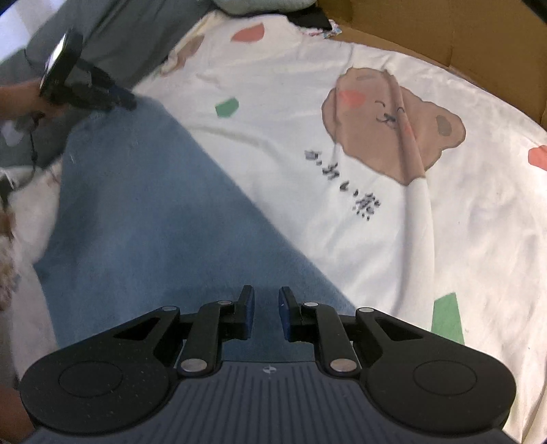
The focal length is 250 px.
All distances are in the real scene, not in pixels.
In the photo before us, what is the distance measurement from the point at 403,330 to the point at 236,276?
5.96 inches

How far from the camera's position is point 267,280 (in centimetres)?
19.7

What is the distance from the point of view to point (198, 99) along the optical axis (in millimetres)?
373

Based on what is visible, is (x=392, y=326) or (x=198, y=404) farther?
(x=392, y=326)

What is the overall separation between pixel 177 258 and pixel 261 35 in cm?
46.3

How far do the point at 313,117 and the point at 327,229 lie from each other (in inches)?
6.10

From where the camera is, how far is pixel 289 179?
24.8 cm

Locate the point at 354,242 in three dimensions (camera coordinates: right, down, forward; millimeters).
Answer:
(65, 6, 200)

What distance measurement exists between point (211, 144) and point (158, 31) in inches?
18.31

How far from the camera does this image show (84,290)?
24.6 centimetres

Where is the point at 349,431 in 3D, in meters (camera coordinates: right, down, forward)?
(0.015, 0.037, 0.037)

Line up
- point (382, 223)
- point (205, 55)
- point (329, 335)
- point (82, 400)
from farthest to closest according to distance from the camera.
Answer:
point (205, 55) → point (382, 223) → point (329, 335) → point (82, 400)

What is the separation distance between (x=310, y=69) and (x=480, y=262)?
351mm

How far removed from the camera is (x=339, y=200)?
0.728 feet

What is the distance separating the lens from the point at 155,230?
252mm

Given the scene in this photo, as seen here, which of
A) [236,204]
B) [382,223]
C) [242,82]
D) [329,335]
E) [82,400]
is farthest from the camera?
[242,82]

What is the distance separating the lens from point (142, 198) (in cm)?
28.0

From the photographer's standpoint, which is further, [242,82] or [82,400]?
[242,82]

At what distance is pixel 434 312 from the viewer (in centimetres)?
15.5

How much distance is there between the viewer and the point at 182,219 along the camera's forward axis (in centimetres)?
24.6

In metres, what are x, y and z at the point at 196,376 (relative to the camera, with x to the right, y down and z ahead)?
(-0.019, 0.034, 0.053)

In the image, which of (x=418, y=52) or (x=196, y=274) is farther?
(x=418, y=52)
